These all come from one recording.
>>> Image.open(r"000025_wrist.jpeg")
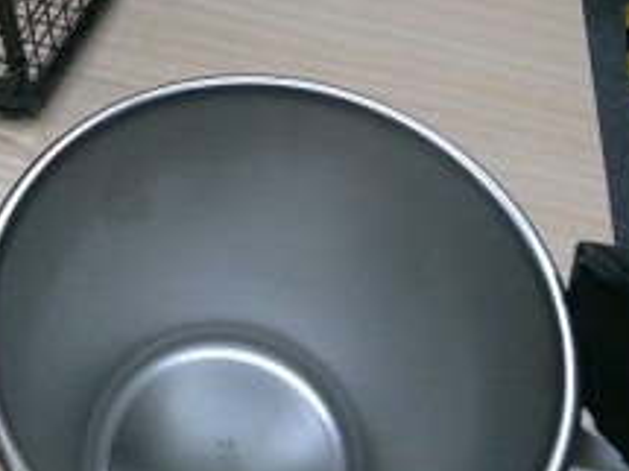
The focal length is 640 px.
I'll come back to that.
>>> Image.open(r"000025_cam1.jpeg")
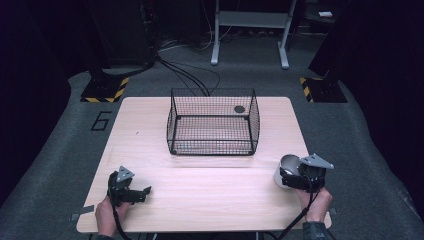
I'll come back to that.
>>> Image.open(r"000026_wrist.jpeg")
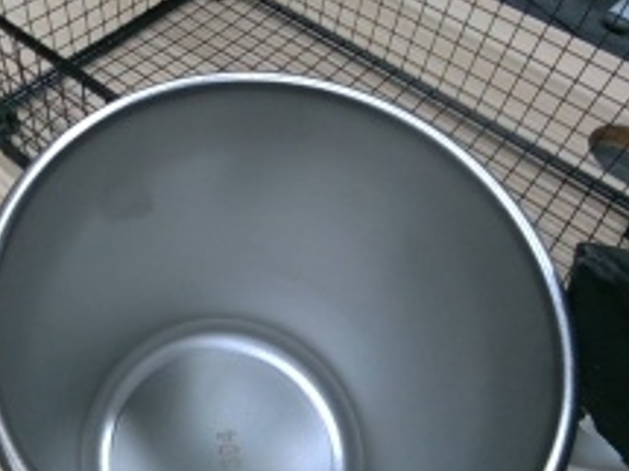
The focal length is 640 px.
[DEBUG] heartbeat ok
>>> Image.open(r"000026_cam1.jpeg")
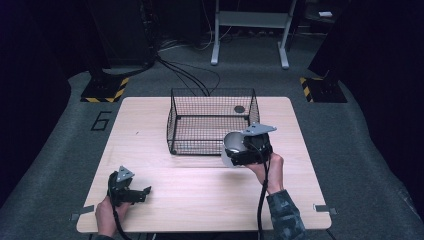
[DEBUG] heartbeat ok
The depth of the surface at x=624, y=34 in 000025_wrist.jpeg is 142 cm.
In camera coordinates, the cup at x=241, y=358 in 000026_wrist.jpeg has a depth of 12 cm.
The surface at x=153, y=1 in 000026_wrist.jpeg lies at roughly 41 cm from the camera.
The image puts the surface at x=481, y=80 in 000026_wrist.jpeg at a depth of 40 cm.
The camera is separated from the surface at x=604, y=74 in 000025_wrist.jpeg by 133 cm.
